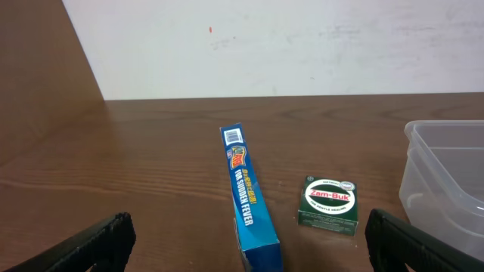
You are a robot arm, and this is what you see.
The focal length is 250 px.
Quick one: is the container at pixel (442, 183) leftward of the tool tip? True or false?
False
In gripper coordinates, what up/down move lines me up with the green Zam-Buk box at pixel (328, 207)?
11.8 cm down
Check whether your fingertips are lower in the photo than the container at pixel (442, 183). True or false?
True
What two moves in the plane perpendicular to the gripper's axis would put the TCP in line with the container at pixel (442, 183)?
16.0 cm right, 4.8 cm down
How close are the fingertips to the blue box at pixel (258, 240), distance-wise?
Approximately 7.2 cm
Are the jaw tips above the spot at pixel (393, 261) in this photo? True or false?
True
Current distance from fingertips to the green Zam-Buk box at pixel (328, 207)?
Approximately 20.5 cm
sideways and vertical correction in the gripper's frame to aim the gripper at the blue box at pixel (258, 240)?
1.0 cm right, 5.8 cm down
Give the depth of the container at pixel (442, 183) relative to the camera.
Approximately 19.5 cm
